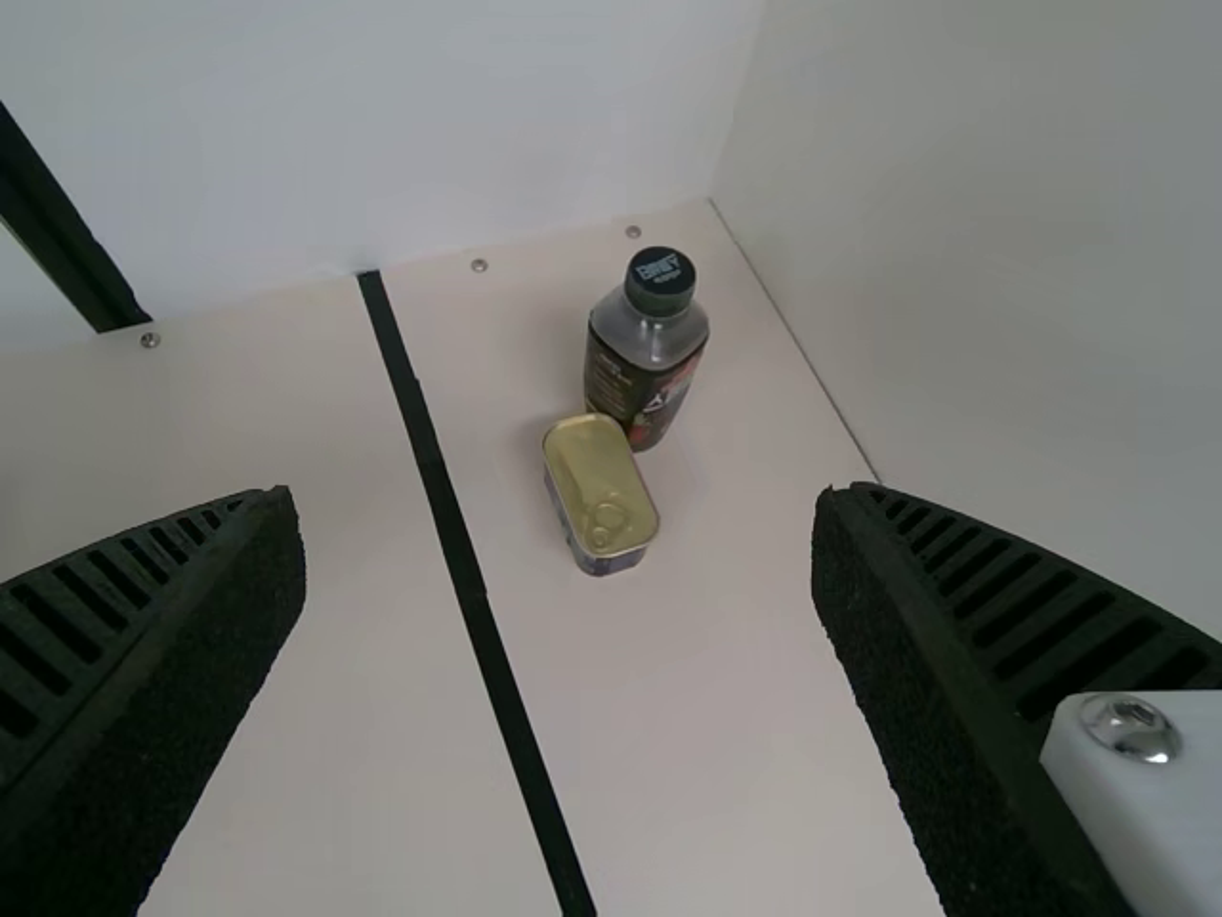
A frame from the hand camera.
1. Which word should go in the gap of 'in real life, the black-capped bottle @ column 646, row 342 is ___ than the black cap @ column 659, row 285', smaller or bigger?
Bigger.
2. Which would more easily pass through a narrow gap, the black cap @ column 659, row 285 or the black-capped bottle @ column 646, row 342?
The black cap.
